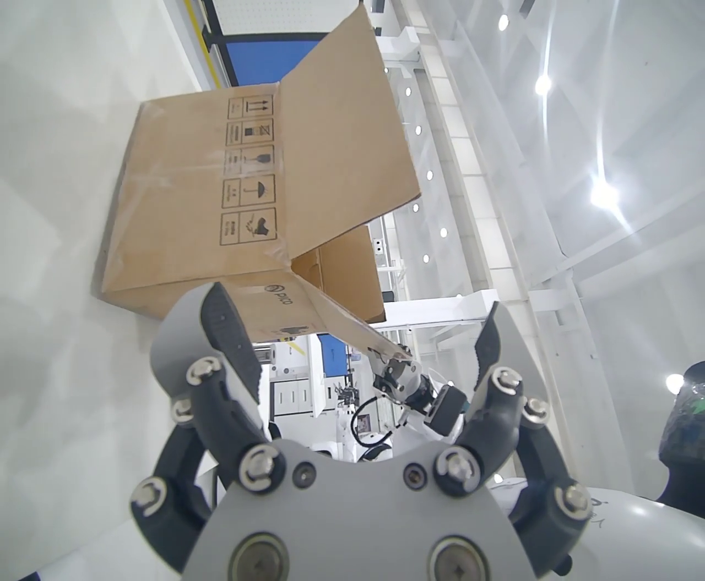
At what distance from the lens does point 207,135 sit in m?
0.26

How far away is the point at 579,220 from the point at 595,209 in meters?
0.25

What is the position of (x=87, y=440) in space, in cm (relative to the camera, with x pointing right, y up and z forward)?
(-22.4, -12.4, 19.8)

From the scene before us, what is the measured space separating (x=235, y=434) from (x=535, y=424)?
8.4cm

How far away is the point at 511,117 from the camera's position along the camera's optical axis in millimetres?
4328

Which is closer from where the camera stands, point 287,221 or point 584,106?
point 287,221

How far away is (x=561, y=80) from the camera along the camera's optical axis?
3424mm

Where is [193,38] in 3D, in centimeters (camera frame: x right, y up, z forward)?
(-113.8, 171.6, 164.3)

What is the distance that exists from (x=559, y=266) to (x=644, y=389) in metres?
1.85

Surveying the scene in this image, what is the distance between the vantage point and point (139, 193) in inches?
9.50

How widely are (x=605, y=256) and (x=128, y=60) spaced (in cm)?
455.5

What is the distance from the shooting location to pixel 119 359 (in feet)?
0.79

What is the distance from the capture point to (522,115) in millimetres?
4122

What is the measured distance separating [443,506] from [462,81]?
7094mm

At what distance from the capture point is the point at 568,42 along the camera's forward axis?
10.532 feet

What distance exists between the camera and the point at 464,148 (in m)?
4.92

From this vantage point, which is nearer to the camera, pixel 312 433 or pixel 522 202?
pixel 312 433

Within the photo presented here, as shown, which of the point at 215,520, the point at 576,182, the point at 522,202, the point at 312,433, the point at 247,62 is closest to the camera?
the point at 215,520

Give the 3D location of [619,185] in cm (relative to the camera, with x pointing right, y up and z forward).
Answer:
(313.3, 127.5, 294.7)

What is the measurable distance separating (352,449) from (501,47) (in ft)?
21.02

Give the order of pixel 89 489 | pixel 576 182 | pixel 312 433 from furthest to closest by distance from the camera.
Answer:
pixel 576 182
pixel 312 433
pixel 89 489

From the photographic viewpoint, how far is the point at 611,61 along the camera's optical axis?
9.024 feet
